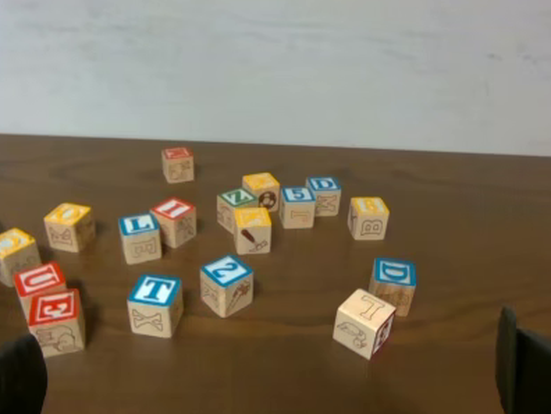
The forward offset of the ball block at (x=365, y=312) from the gripper's fingertips along the gripper's axis is 179 millimetres.
In the left-right direction, the yellow-faced cube at (x=68, y=220) is displaced from the claw by 171 millimetres to the left.
Measured sideways from the fingers, the position of the ball block at (x=365, y=312) is 65 millimetres to the right.
